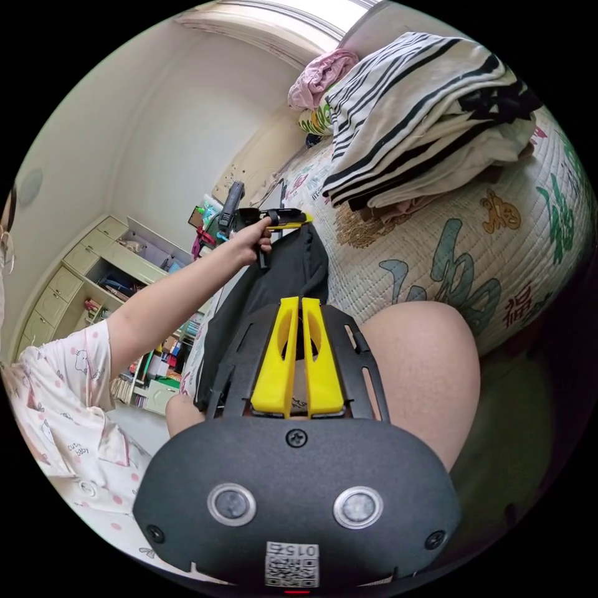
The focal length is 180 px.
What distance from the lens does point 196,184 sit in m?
2.148

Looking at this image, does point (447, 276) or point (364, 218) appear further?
point (364, 218)

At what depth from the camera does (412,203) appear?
0.210 metres

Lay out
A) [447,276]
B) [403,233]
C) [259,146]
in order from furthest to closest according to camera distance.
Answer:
1. [259,146]
2. [403,233]
3. [447,276]

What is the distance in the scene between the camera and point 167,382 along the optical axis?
2219 mm

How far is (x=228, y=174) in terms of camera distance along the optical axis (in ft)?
6.846

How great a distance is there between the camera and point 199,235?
2460 mm

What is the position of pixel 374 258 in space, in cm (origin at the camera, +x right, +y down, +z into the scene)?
(11.5, -6.6, 24.5)

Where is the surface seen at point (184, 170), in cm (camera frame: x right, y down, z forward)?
(-178.4, -207.2, 195.5)

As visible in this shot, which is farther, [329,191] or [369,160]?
[329,191]

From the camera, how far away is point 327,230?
1.258 ft

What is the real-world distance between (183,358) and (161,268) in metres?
1.838

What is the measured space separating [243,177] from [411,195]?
2726 millimetres

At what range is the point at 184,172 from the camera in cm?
198.3

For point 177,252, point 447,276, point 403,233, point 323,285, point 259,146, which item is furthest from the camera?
point 177,252

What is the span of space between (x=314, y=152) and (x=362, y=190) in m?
1.489

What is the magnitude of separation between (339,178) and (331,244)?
151 millimetres

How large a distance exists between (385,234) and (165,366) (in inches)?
134.90

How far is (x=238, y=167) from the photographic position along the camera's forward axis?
2030mm

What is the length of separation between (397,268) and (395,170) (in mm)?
125

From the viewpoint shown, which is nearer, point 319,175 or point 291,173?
point 319,175

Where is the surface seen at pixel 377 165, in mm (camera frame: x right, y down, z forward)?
(95, -164, 160)

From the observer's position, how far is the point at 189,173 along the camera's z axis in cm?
200.5
